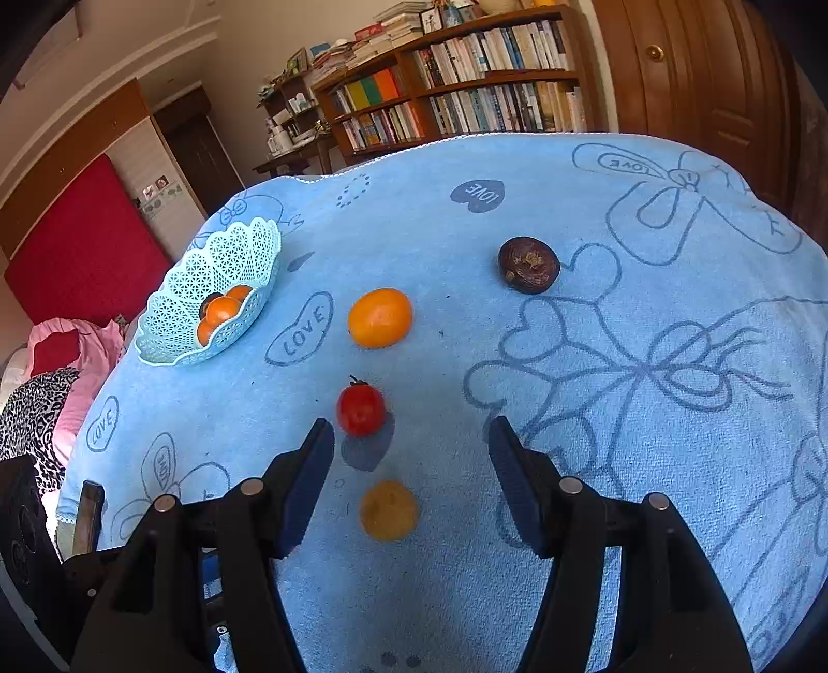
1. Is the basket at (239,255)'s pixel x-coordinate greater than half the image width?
no
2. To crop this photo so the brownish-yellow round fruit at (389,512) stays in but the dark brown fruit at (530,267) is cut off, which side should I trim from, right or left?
right
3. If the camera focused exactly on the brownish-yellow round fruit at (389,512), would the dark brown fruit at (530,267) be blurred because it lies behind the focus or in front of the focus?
behind the focus
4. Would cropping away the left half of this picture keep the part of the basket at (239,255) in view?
no
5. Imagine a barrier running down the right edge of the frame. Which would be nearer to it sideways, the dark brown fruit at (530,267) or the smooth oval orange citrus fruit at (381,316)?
the dark brown fruit
